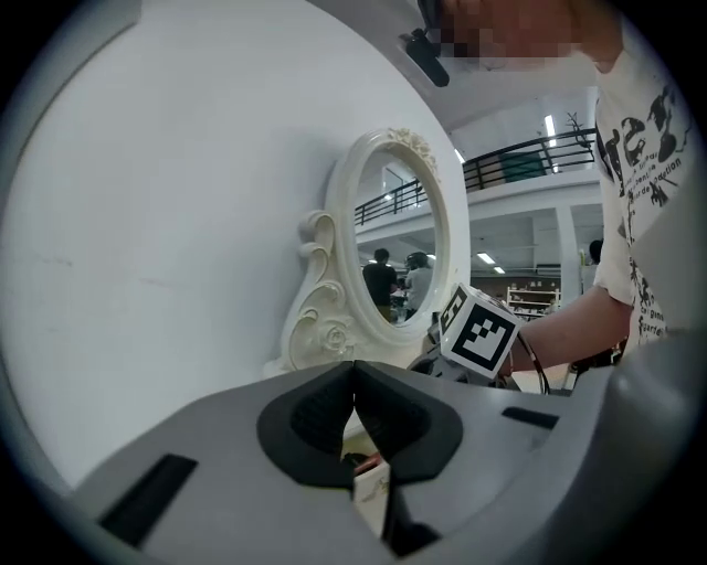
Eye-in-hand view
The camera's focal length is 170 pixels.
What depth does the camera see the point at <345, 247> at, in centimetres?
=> 31.8 centimetres
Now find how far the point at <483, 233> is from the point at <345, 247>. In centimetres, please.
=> 415.3 centimetres
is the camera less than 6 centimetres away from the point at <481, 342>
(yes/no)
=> no
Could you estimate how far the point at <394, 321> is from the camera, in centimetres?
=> 45.1 centimetres
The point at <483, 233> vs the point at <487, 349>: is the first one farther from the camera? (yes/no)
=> yes
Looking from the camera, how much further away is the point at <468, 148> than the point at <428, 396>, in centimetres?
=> 257.5 centimetres
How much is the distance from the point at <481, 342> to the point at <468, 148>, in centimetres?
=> 458.1 centimetres
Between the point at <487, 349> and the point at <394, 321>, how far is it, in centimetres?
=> 32.3 centimetres
